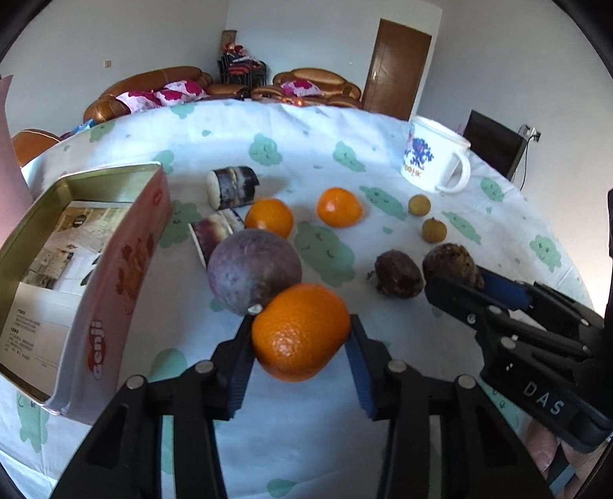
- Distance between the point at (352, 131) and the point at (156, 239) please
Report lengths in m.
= 0.322
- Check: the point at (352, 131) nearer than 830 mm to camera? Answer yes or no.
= Yes
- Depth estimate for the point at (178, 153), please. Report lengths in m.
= 0.270
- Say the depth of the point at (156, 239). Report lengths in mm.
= 165
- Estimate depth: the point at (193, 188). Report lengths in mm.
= 232
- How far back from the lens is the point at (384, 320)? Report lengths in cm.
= 15.2
